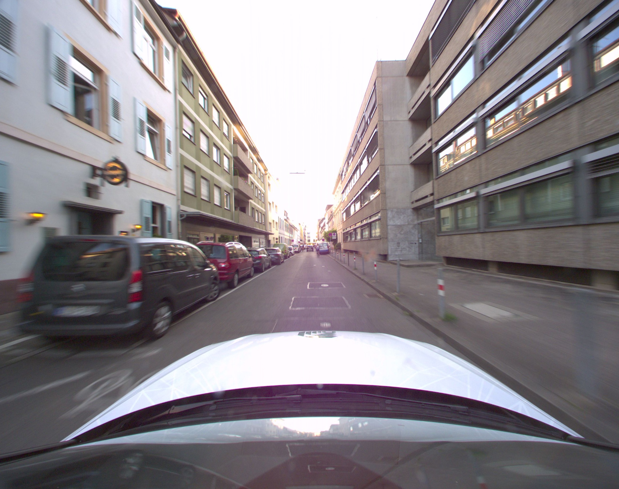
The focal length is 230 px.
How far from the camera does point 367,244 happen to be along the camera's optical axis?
2030 cm

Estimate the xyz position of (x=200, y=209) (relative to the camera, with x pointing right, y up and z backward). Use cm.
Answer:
(-685, 198, -1398)

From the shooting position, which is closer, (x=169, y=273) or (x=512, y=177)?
(x=169, y=273)

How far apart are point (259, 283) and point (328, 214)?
64085mm

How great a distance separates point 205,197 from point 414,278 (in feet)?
42.8

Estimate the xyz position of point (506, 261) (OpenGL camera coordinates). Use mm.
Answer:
(6782, -630, -8165)

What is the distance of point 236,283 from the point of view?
29.7 feet

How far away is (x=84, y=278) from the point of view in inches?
139

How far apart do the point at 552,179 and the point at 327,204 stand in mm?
68194

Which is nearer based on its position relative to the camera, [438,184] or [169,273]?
[169,273]

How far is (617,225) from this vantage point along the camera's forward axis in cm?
515

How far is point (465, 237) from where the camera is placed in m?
10.3

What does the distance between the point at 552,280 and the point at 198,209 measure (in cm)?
1588

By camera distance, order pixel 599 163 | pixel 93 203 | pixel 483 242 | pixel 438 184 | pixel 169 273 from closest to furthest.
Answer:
1. pixel 169 273
2. pixel 599 163
3. pixel 93 203
4. pixel 483 242
5. pixel 438 184

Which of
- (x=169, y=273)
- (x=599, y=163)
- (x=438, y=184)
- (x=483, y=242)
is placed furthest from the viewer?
(x=438, y=184)

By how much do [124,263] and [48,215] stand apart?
4512 mm

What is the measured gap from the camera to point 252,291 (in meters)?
8.05

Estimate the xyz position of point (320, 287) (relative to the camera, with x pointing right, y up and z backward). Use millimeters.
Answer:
(237, -1611, -8523)

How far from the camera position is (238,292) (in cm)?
803

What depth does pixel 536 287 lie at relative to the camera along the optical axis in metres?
6.46

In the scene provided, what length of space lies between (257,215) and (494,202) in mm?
24224

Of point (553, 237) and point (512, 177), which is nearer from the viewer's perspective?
point (553, 237)

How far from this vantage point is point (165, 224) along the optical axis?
34.9 feet
